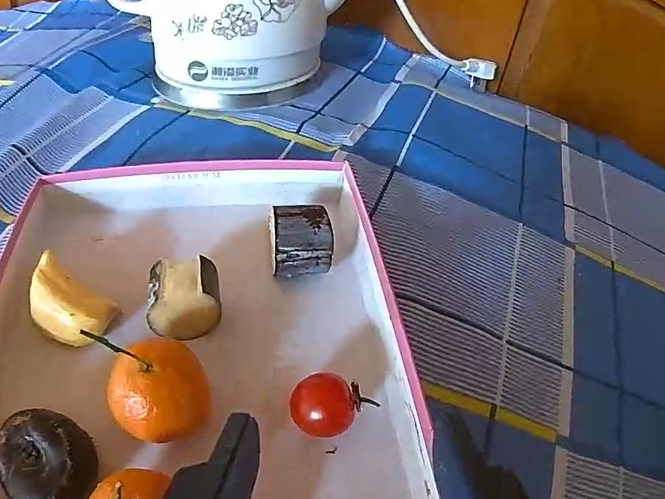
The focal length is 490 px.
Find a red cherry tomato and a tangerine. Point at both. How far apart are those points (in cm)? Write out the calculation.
Red cherry tomato: at (322, 405), depth: about 18.2 cm
Tangerine: at (157, 390), depth: about 16.4 cm
Difference across the image: about 6.0 cm
Depth difference = 18.2 - 16.4 = 1.8 cm
Straight-line distance = sqrt(difference across the image^2 + depth difference^2) = sqrt(6.0^2 + 1.8^2) = 6.3 cm
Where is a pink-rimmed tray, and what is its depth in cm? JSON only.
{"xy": [380, 286], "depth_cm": 21.9}
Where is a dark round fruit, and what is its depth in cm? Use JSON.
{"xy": [43, 463], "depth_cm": 14.6}
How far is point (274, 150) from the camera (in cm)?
32.5
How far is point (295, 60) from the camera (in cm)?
35.6
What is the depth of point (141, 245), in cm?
25.0
